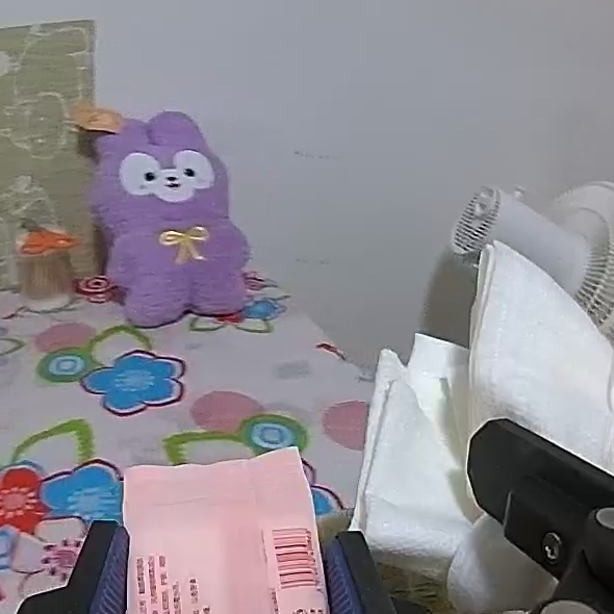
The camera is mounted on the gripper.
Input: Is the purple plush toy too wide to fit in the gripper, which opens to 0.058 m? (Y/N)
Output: Y
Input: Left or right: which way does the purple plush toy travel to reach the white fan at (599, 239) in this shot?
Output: Right
